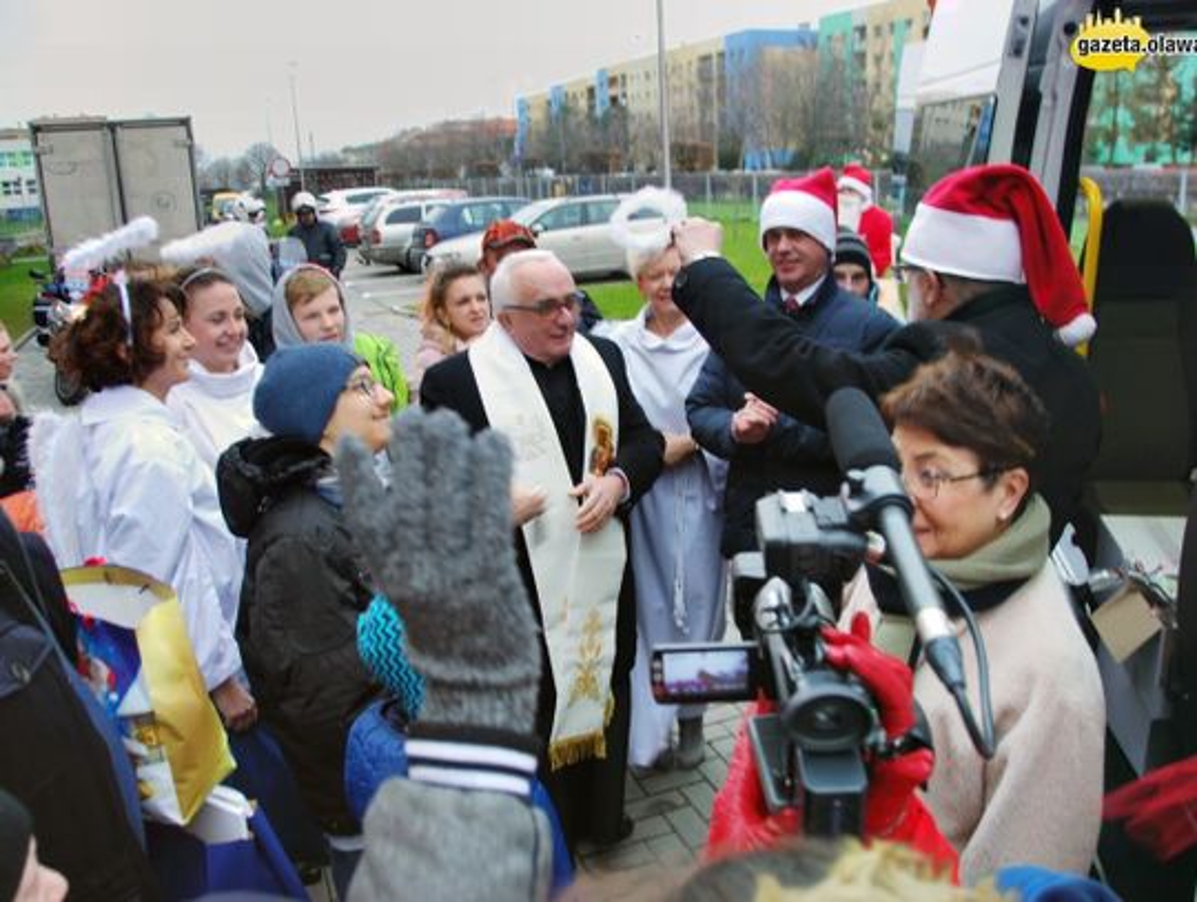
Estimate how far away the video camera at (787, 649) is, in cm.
105.2
